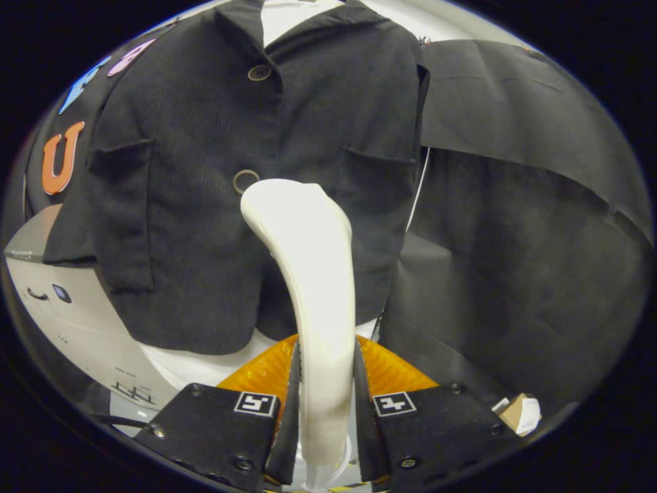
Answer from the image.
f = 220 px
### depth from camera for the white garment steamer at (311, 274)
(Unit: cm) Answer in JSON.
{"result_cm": 12.8}

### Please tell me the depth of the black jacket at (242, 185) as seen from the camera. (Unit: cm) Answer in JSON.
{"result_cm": 17.3}

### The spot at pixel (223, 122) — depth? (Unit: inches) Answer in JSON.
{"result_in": 5.7}

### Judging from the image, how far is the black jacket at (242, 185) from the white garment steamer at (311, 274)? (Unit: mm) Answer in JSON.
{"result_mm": 111}

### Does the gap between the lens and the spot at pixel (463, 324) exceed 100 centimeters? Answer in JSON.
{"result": false}

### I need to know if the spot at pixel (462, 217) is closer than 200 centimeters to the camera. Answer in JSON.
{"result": true}

